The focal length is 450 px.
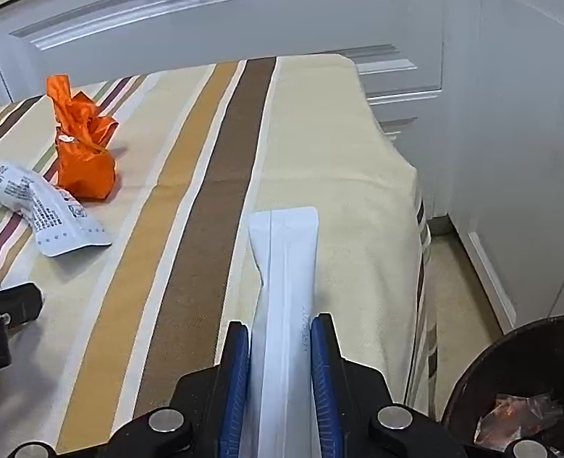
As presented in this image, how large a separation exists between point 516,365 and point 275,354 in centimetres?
34.1

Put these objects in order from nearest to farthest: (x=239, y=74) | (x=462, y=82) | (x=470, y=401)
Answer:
(x=470, y=401)
(x=239, y=74)
(x=462, y=82)

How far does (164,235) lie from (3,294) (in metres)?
0.09

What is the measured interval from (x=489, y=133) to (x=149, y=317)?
656 millimetres

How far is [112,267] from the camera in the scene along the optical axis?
21.8 centimetres

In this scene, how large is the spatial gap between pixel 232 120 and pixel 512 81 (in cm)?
45.0

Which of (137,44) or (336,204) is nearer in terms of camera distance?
(336,204)

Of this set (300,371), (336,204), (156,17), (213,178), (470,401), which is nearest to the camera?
(300,371)

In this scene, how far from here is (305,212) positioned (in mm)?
155

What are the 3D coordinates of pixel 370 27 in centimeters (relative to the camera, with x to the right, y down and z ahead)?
(14.5, -33.0, 66.5)

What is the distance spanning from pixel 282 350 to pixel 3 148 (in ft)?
1.27

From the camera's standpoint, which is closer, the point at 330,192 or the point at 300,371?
the point at 300,371

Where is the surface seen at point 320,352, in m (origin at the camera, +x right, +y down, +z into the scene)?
(0.009, 0.030, 0.103)

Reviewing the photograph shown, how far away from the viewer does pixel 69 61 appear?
25.45 inches

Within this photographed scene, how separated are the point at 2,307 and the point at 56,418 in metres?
0.06

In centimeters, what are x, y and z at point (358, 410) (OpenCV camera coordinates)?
(1.6, 3.7, 8.4)

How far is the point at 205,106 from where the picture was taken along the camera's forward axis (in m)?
0.35

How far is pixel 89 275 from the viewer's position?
21.6cm

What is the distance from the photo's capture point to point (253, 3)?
0.62 metres

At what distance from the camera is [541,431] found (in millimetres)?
359

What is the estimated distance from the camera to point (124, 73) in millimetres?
672

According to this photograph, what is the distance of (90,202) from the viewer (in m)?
0.27

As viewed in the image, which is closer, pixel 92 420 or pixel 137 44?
pixel 92 420
